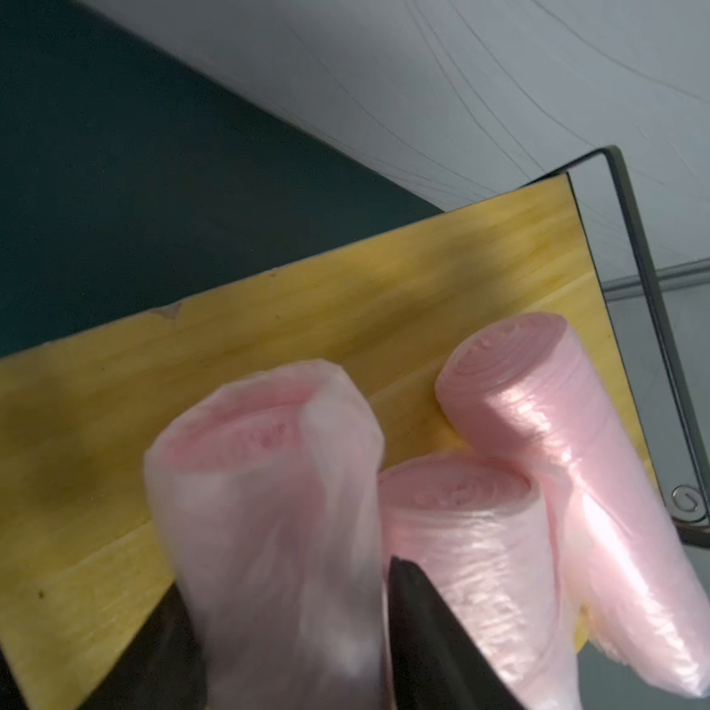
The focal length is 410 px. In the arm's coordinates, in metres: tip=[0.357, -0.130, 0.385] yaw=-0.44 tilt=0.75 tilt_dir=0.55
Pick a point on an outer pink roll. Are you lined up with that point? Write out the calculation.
Outer pink roll: at (523, 399)
Where the gripper would land if it went straight down: (140, 452)
Gap right in the picture ≈ 0.073 m
Gap up in the picture ≈ 0.041 m
Picture right, in the arm's axes = (cos(yaw), sin(yaw)) = (cos(-0.44), sin(-0.44)) = (0.905, -0.426)
Picture up, in the arm's axes = (-sin(yaw), cos(yaw)) = (0.426, 0.905)
Move = gap right * picture right + gap up * picture up = 0.073 * (0.905, -0.426) + 0.041 * (0.426, 0.905) = (0.084, 0.006) m
Goal = tip + move = (0.357, -0.130) + (0.084, 0.006) = (0.441, -0.124) m
Length of the move = sqrt(0.084^2 + 0.006^2) = 0.084 m
Lined up (within 0.02 m)? 0.084 >= 0.02, so no
